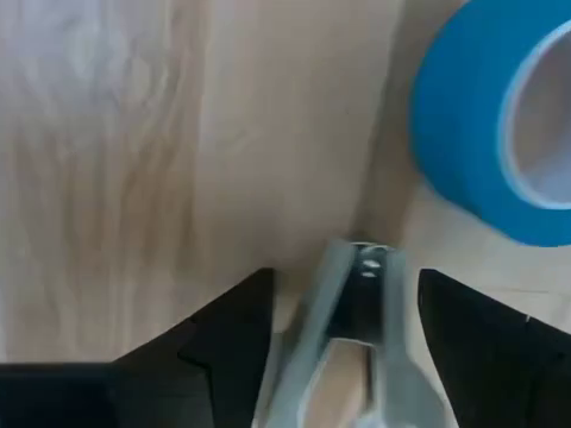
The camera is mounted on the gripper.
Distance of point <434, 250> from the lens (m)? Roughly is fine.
About 0.11 metres from the camera.
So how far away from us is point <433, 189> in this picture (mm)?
Its depth is about 104 millimetres.
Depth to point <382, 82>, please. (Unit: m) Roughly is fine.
The depth is 0.09 metres.
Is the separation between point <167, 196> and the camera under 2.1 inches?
no
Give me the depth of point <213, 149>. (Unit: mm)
Point <213, 149> sits about 95 millimetres away.
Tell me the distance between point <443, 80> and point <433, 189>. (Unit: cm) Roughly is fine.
Around 3 centimetres, point to point.
